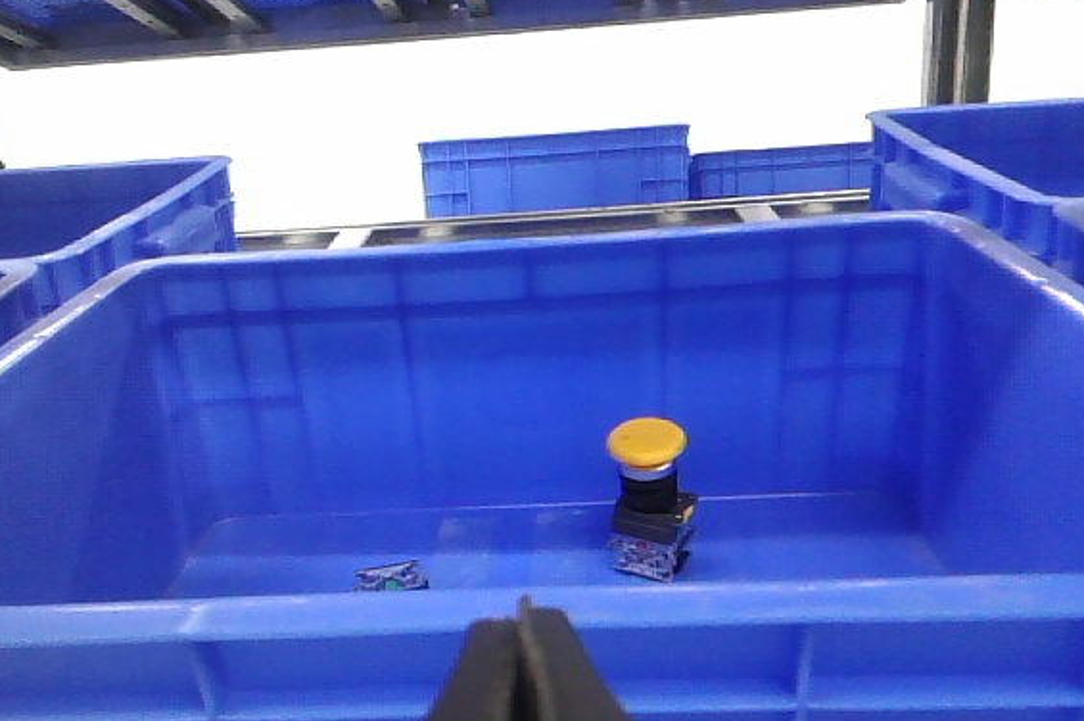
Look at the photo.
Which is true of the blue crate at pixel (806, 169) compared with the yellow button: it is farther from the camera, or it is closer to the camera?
Farther

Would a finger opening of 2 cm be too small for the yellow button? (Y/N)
Y

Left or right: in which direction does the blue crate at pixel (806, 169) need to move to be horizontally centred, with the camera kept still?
Left

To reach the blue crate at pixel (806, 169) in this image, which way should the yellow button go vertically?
Up

